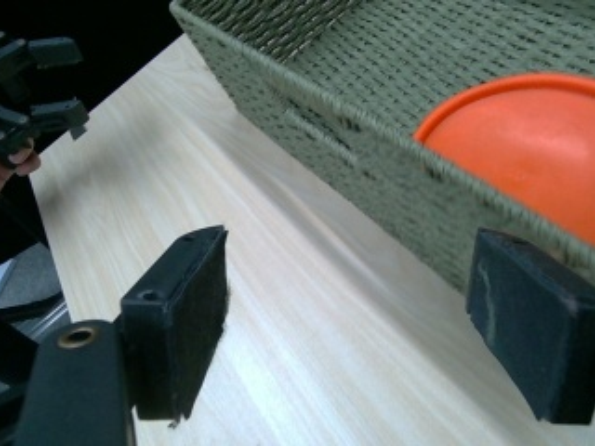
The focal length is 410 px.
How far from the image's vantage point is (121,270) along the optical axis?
1.253 ft

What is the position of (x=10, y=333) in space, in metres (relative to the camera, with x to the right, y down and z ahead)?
(-0.384, 0.148, 0.548)

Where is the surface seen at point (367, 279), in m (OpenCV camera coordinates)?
(0.047, 0.038, 0.273)

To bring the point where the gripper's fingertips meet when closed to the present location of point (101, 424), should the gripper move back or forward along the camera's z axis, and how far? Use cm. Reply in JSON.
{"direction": "back", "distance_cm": 6.2}

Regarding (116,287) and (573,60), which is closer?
(573,60)

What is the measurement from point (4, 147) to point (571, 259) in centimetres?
42.1

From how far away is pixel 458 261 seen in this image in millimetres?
205

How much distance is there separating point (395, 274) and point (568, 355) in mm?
201

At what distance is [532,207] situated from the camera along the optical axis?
240 millimetres

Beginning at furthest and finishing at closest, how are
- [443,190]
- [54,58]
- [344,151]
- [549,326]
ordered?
1. [54,58]
2. [344,151]
3. [443,190]
4. [549,326]

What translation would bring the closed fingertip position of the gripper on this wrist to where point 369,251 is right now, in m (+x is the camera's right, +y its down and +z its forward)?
(0.039, 0.014, 0.172)

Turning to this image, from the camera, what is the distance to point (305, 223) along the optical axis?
0.319 m

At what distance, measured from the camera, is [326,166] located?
29.4 centimetres

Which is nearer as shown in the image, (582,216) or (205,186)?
(582,216)

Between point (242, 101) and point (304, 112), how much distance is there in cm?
13.4

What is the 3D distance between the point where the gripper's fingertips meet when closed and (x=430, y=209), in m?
0.092

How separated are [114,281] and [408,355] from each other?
0.275m

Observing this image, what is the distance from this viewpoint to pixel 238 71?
0.299 meters

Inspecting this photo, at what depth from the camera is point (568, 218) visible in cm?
22.7

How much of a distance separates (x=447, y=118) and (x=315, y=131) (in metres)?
0.101

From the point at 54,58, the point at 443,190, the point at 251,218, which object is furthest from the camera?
the point at 54,58

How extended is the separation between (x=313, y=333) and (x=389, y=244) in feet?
0.263

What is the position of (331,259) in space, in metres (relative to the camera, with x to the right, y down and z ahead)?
(0.025, 0.026, 0.293)

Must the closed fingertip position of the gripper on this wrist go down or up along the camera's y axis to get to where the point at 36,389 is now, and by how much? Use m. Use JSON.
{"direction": "down", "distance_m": 0.016}

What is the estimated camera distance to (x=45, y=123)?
367 mm

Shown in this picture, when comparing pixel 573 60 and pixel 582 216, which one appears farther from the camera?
pixel 573 60

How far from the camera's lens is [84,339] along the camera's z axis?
0.222 ft
